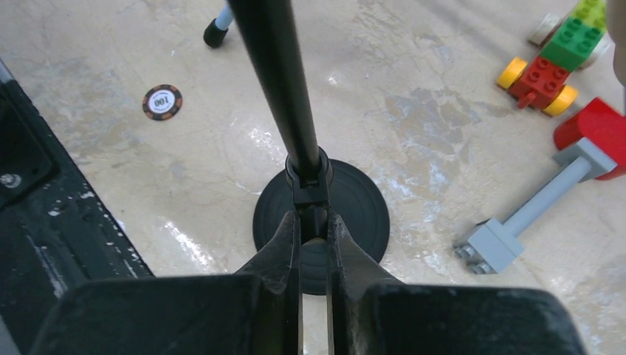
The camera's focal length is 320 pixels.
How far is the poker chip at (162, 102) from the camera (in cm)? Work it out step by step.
True size ≈ 4.0 cm
Edges: (142, 102), (181, 102)
Apparent size = 181 - 142 = 39 px
Distance from the camera = focal length · true size / apparent size = 320 · 4.0 / 39 = 32.8 cm
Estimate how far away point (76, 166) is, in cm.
30.4
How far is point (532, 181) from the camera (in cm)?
28.0
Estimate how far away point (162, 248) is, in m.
0.28
